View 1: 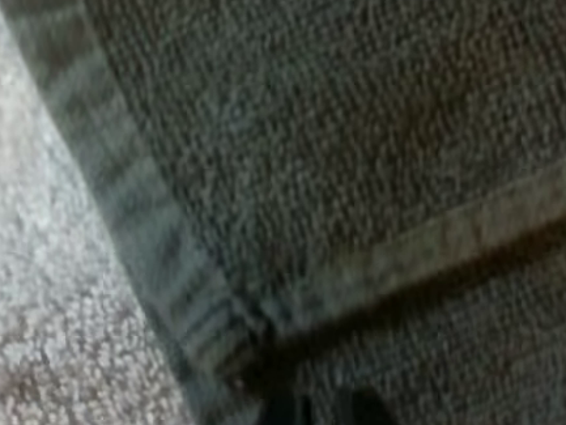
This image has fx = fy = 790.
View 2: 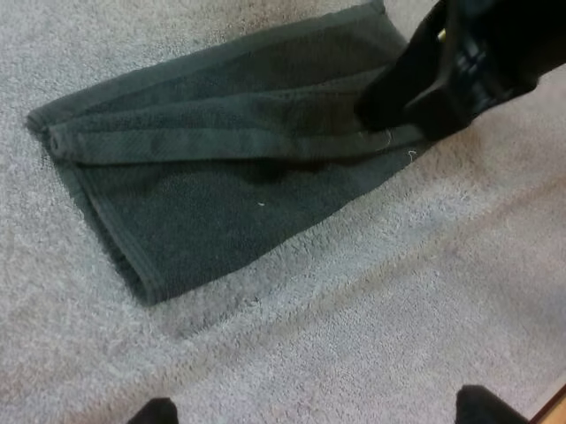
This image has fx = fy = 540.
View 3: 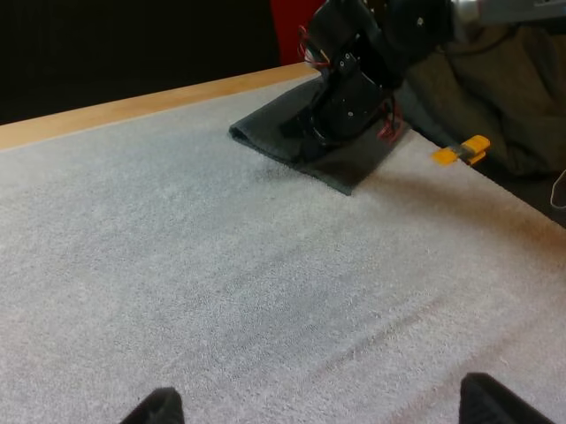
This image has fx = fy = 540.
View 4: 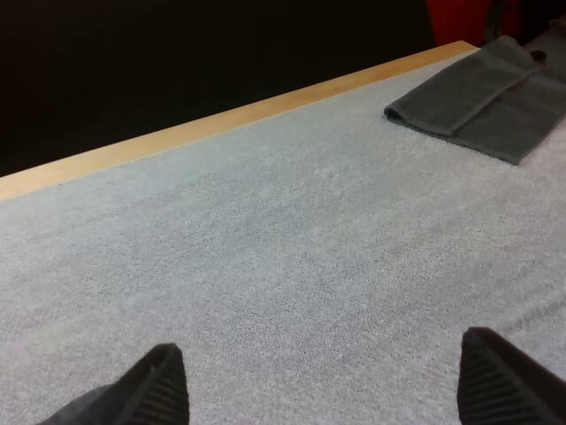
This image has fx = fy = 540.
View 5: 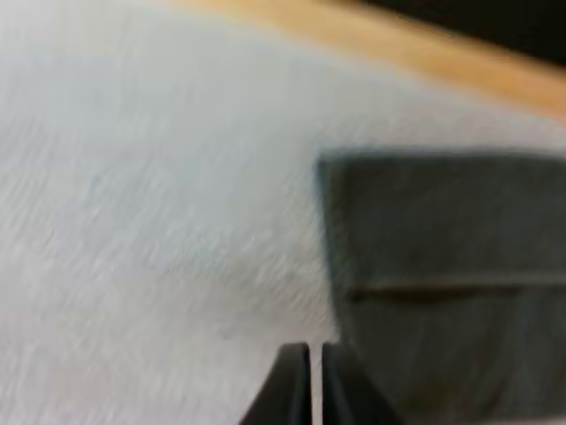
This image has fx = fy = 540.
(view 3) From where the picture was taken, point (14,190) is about 53.1 cm away.
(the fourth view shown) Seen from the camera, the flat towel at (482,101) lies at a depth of 65.2 cm.
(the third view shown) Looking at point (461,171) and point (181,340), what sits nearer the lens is point (181,340).
